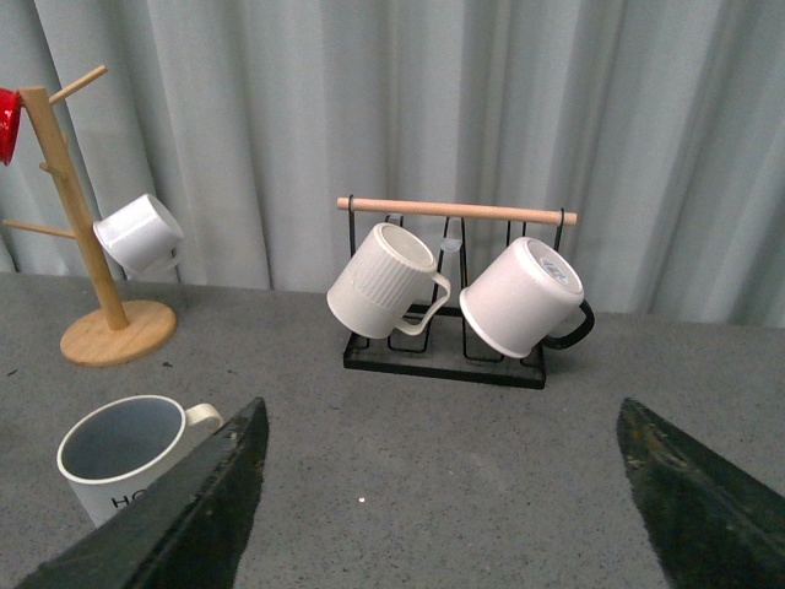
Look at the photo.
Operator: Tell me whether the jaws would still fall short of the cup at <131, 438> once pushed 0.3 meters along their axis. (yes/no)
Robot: No
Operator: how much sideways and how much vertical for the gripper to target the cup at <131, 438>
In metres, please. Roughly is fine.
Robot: left: 0.21, then down: 0.21
